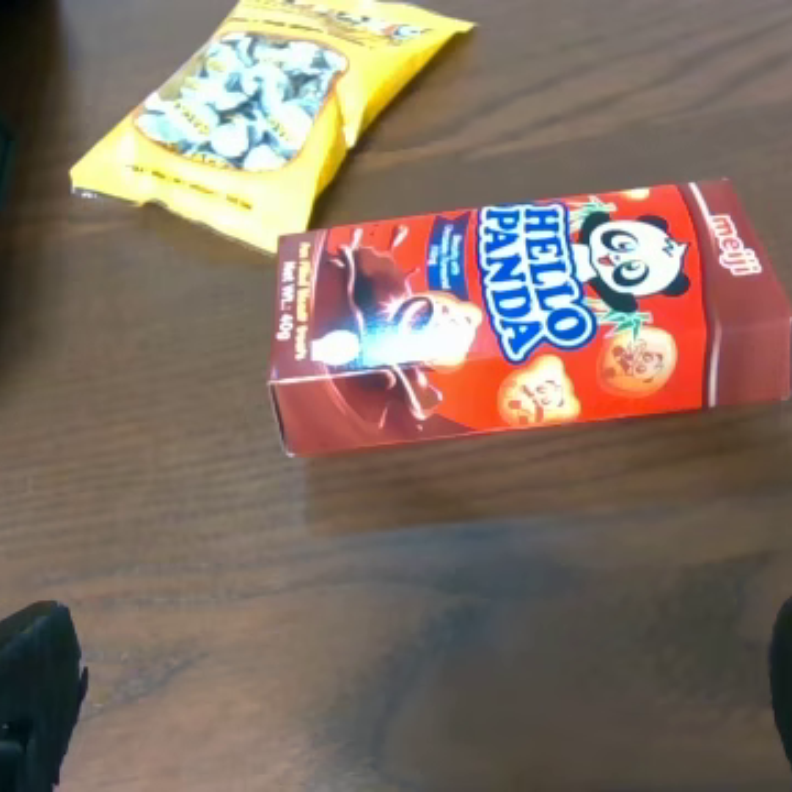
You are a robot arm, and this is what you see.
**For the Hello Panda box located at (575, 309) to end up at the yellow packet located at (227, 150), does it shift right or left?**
Left

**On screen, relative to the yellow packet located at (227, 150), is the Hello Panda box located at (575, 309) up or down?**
Down

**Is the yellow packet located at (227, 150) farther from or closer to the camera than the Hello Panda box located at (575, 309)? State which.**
Farther

